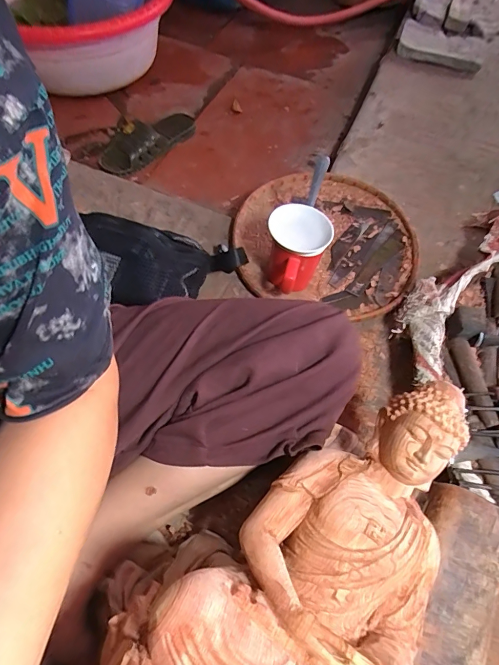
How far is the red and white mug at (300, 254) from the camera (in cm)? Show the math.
Opposite edges: (297, 203), (297, 292)
Actual size ~ 13.0 cm
Size in pixels = 292 - 203 = 89 px
Focal length ~ 380 px
Depth = focal length * actual size / size in pixels = 380 * 13.0 / 89 = 55.5 cm
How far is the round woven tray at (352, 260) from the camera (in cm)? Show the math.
Opposite edges: (230, 244), (418, 244)
Actual size ~ 31.7 cm
Size in pixels = 418 - 230 = 188 px
Depth = focal length * actual size / size in pixels = 380 * 31.7 / 188 = 64.1 cm
